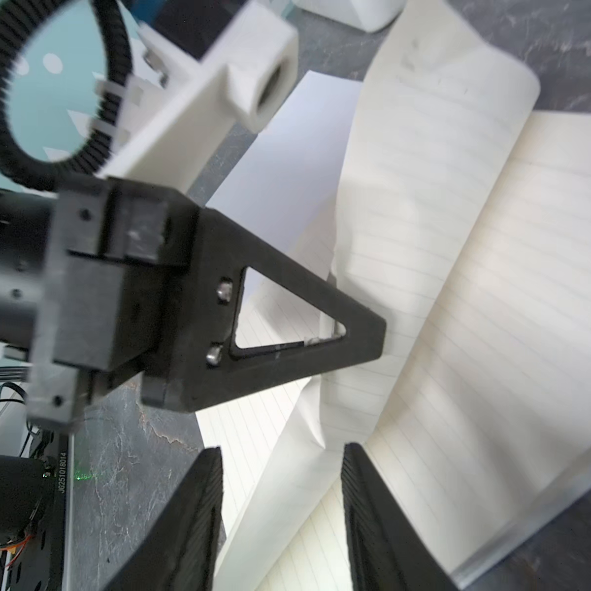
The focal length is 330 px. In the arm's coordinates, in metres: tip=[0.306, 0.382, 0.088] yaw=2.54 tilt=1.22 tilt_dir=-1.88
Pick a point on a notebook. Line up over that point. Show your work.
Notebook: at (549, 245)
Spot straight below the gripper: (391, 503)
Error right in the picture ≈ 0.092 m
Error up in the picture ≈ 0.082 m
Picture right, in the arm's axes = (cos(yaw), sin(yaw)) = (cos(2.54), sin(2.54)) = (-0.824, 0.566)
Picture up, in the arm's axes = (-sin(yaw), cos(yaw)) = (-0.566, -0.824)
Move = error right · picture right + error up · picture up = 0.092 · (-0.824, 0.566) + 0.082 · (-0.566, -0.824) = (-0.122, -0.015) m
New position = tip + move = (0.306, 0.382) + (-0.122, -0.015) = (0.184, 0.367) m
Length of the move = √((-0.122)² + (-0.015)²) = 0.123 m
Lined up to begin with (within 0.02 m)? 0.123 ≥ 0.02, so no
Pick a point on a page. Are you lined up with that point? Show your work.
Page: at (447, 95)
Spot straight below the gripper: (391, 503)
Error right in the picture ≈ 0.081 m
Error up in the picture ≈ 0.128 m
Picture right, in the arm's axes = (cos(yaw), sin(yaw)) = (cos(2.54), sin(2.54)) = (-0.824, 0.566)
Picture up, in the arm's axes = (-sin(yaw), cos(yaw)) = (-0.566, -0.824)
Move = error right · picture right + error up · picture up = 0.081 · (-0.824, 0.566) + 0.128 · (-0.566, -0.824) = (-0.139, -0.060) m
New position = tip + move = (0.306, 0.382) + (-0.139, -0.060) = (0.167, 0.322) m
Length of the move = √((-0.139)² + (-0.060)²) = 0.151 m
Lined up (within 0.02 m)? 0.151 ≥ 0.02, so no
